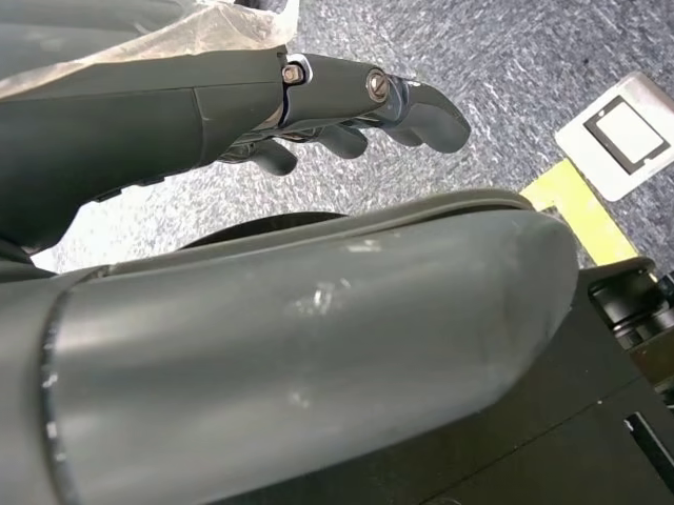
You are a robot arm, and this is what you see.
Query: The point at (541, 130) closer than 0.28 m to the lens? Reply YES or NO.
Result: NO
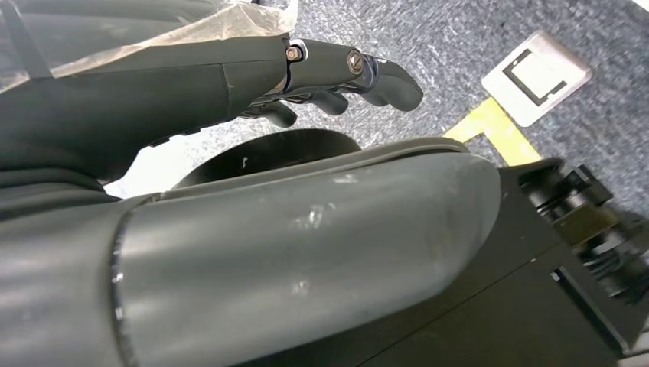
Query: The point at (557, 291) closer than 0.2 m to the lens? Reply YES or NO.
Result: YES
